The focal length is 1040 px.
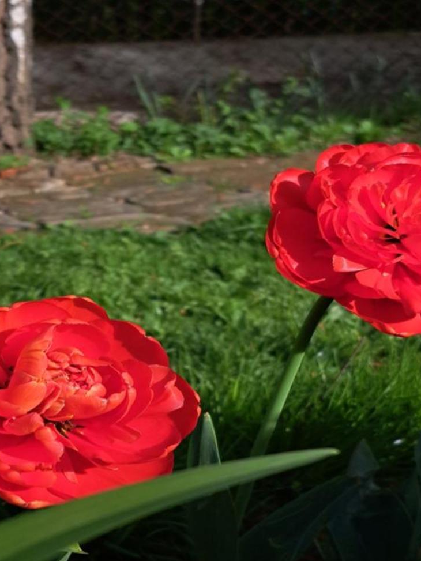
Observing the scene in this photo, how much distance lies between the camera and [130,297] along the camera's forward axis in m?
2.90

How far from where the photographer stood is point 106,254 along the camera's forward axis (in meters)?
3.30

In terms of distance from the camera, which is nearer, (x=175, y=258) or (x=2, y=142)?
(x=175, y=258)

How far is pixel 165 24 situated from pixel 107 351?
252 inches

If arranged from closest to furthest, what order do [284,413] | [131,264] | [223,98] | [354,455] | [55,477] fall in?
[55,477], [354,455], [284,413], [131,264], [223,98]

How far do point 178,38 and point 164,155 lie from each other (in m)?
2.02

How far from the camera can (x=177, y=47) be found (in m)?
6.93

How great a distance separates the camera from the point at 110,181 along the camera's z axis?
4.77 meters

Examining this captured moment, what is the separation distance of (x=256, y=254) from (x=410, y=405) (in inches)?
54.1

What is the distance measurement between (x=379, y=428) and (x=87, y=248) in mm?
1624

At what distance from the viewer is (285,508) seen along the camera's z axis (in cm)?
112

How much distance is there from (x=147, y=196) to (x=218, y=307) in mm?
1672

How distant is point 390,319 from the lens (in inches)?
36.8

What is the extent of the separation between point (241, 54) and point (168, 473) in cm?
643

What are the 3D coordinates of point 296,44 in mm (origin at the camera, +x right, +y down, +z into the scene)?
(569, -1581, 7143)

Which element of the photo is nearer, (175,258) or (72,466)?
(72,466)

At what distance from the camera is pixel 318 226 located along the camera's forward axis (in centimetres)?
96

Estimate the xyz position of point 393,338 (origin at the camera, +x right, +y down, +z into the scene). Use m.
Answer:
(0.45, 0.14, 2.60)

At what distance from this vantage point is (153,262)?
3268mm

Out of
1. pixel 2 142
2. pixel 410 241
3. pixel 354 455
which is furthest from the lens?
pixel 2 142

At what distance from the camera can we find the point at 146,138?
5399 mm

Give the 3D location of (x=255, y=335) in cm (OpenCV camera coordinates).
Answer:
(11, 14, 262)

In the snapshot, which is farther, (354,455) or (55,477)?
(354,455)
